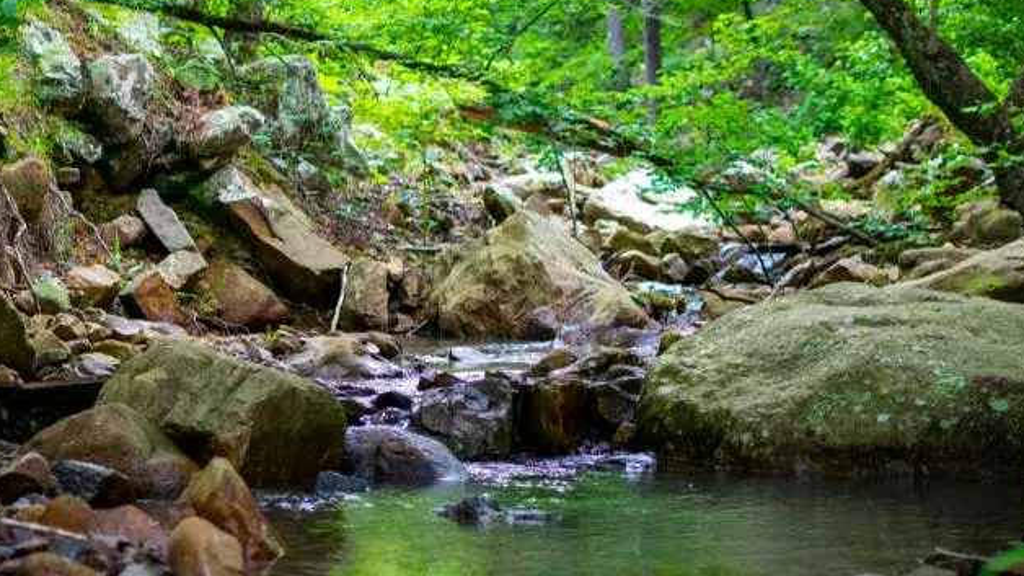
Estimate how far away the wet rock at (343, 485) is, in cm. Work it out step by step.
Edge pixels: (314, 485), (370, 485)
True span: about 26.7 cm
Span in pixels = 370 - 314 = 56 px
Focal length: about 1220 px
Depth = focal length * true span / span in pixels = 1220 * 26.7 / 56 = 581.7 cm
